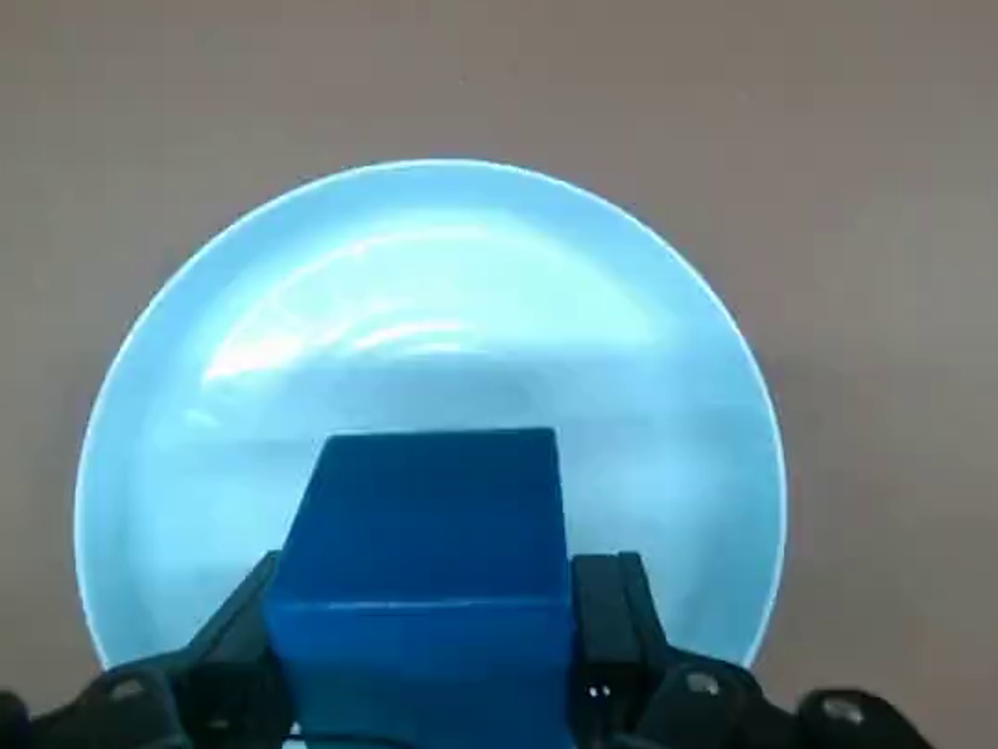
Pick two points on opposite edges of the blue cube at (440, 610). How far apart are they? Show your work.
Physical size ≈ 4.7 cm
Endpoints: (264, 617), (570, 606)
Size in pixels = √((570 - 264)² + (617 - 606)²) = 306 px
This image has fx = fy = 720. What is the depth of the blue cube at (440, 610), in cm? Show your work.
Distance from the camera = focal length × physical size / size in pixels = 720 × 4.7 / 306 = 11.1 cm
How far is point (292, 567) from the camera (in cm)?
11.7
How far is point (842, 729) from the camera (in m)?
0.09
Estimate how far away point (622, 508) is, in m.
0.21
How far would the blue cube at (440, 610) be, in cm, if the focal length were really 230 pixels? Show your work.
Distance from the camera = focal length × physical size / size in pixels = 230 × 4.7 / 306 = 3.5 cm
